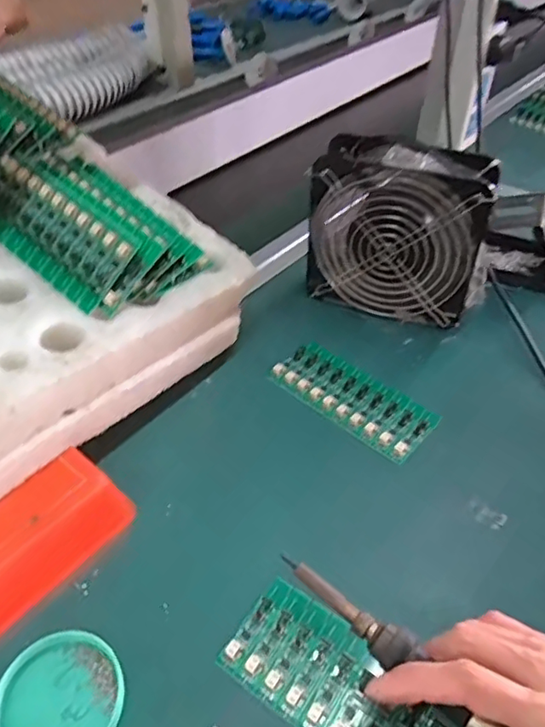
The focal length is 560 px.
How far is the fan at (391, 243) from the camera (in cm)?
51.6
